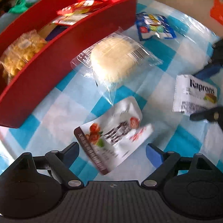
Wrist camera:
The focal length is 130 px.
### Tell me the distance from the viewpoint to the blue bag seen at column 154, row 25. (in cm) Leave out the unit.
17.9

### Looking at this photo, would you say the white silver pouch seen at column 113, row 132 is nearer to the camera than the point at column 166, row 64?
yes

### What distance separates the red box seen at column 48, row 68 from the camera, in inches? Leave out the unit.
5.6

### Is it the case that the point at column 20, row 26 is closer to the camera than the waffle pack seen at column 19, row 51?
no

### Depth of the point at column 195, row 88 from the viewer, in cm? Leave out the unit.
14.6

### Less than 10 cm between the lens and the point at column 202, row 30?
no

